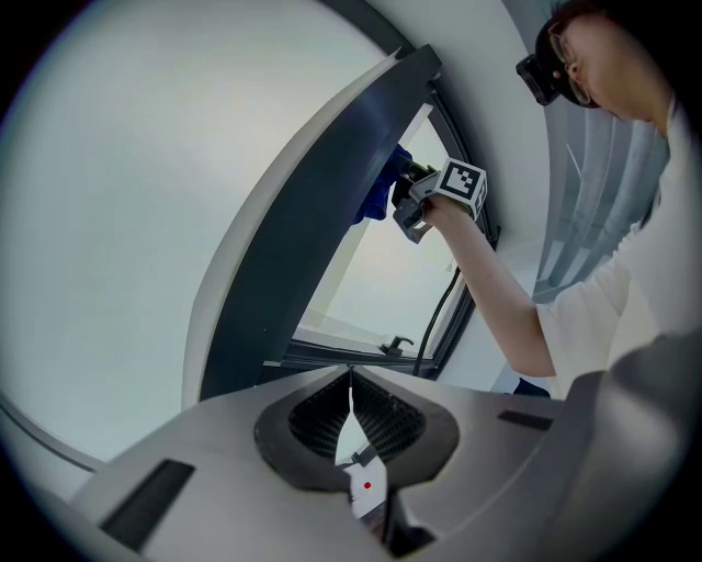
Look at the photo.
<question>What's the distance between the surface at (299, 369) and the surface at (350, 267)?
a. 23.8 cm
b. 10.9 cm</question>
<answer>a.</answer>
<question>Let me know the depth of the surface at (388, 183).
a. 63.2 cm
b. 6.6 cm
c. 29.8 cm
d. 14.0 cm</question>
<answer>c.</answer>
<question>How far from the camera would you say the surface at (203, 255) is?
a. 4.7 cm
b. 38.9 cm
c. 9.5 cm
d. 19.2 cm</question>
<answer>d.</answer>
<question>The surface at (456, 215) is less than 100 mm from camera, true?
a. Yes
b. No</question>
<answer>b.</answer>
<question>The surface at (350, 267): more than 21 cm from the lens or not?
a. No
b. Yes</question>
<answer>b.</answer>
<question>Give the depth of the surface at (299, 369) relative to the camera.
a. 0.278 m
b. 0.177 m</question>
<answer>a.</answer>
